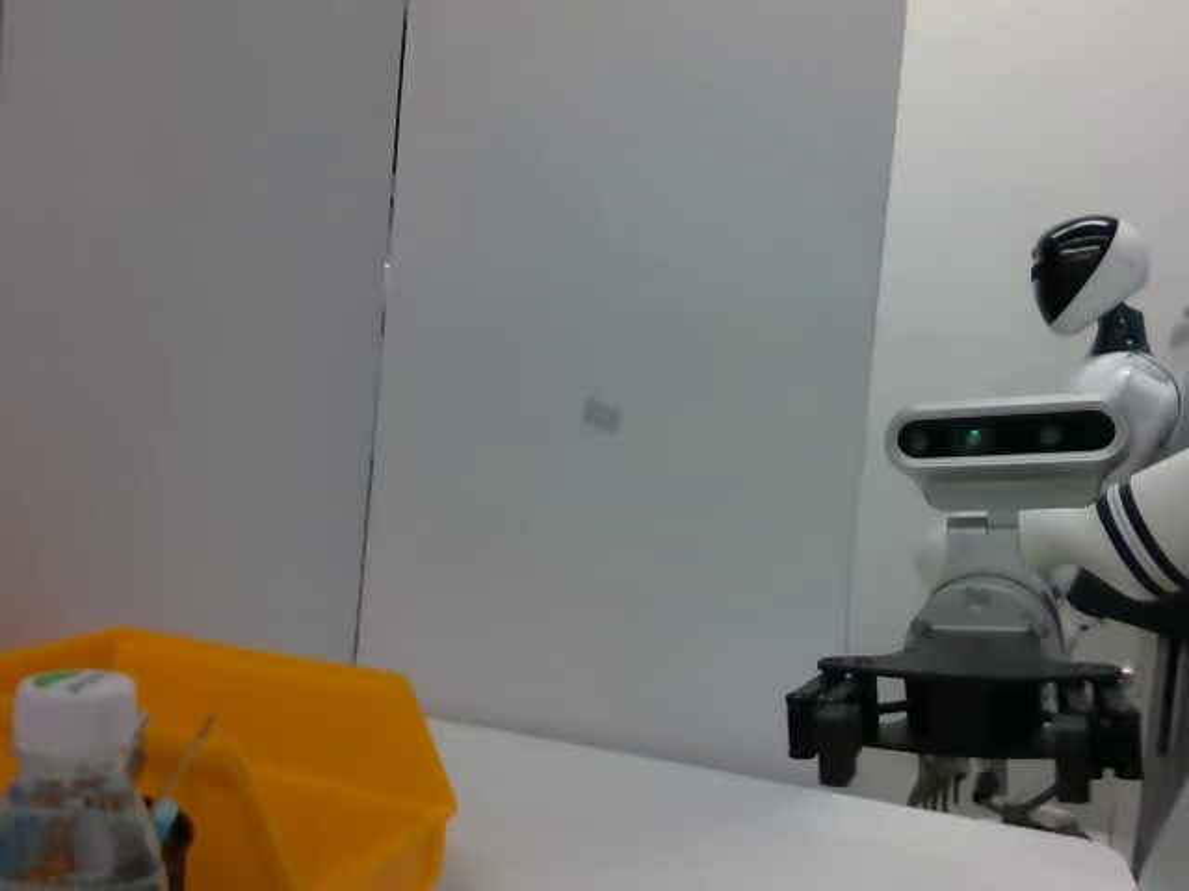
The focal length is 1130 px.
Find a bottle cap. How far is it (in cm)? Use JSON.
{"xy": [77, 715], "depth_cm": 30.7}
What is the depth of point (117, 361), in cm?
66.5
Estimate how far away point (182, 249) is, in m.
0.710
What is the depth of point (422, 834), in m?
0.547
